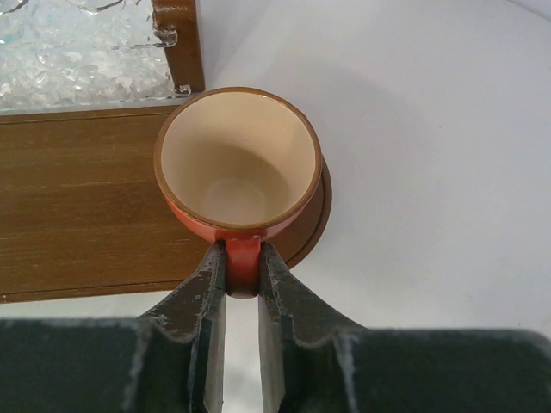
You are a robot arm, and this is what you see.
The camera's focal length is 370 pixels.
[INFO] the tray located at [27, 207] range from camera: 18.3 centimetres
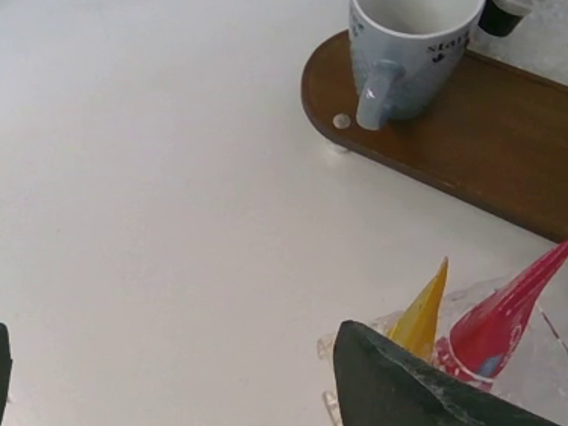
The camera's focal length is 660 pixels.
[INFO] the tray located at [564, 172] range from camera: 41.9 centimetres
